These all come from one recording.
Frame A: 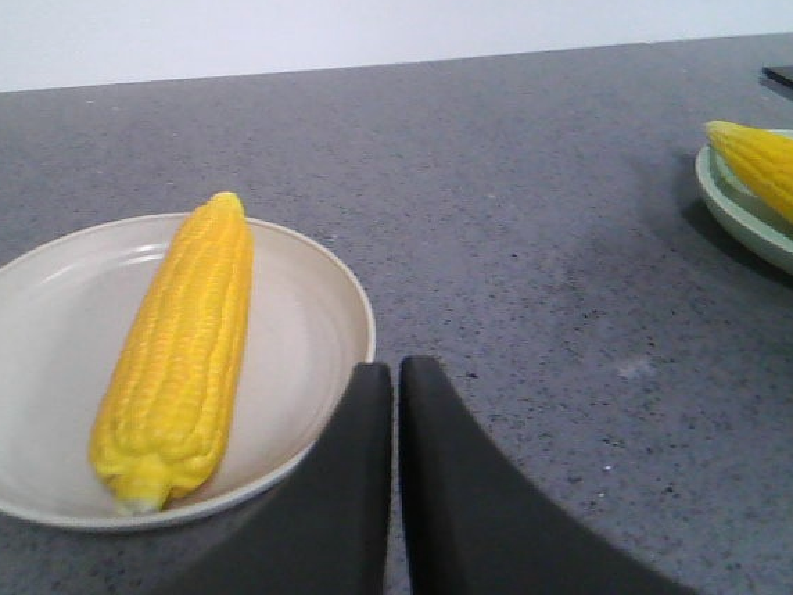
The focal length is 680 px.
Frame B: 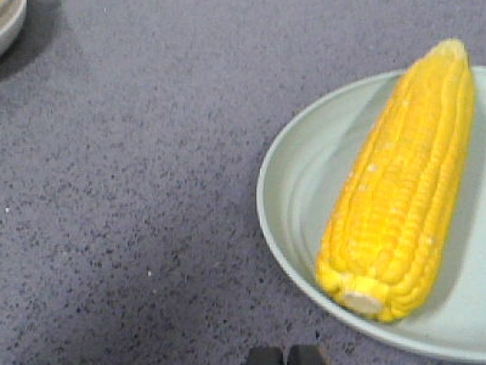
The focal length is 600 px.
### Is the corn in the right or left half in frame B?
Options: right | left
right

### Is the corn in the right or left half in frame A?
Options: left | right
left

